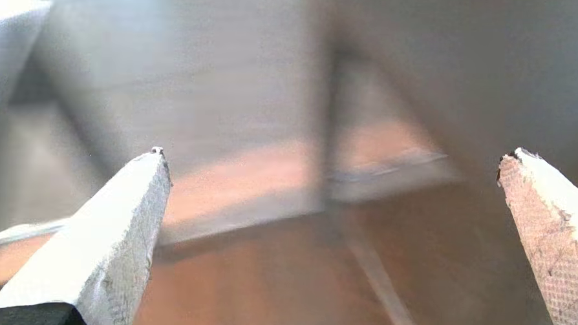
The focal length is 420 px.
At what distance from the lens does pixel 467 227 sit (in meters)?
0.94

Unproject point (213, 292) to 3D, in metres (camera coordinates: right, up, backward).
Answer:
(-0.156, -0.269, -0.858)

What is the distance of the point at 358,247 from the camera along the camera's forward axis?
3.005 ft

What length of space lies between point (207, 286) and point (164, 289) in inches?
3.49

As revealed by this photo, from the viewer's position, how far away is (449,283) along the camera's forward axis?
33.47 inches

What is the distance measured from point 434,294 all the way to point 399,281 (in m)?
0.07

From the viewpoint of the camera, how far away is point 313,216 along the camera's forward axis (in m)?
0.98

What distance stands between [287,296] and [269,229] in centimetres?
17.3

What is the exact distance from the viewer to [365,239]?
3.051 feet

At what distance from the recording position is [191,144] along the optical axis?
1.13 metres

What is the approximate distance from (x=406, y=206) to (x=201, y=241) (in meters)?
0.48

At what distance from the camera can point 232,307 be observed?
0.83 m

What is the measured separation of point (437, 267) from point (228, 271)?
0.45 m

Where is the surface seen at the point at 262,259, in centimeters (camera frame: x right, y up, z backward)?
(-5.6, -21.1, -90.6)

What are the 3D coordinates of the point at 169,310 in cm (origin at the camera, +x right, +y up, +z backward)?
(-24.1, -29.9, -83.5)

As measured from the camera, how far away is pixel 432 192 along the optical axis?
100.6 cm

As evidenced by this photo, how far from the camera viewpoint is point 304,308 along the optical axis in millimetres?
828

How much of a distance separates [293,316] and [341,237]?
0.21 meters
